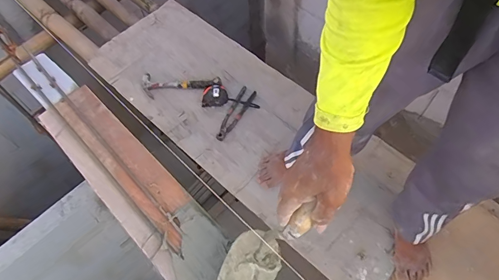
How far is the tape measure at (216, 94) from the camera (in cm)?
122.6
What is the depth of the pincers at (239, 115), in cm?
119.8
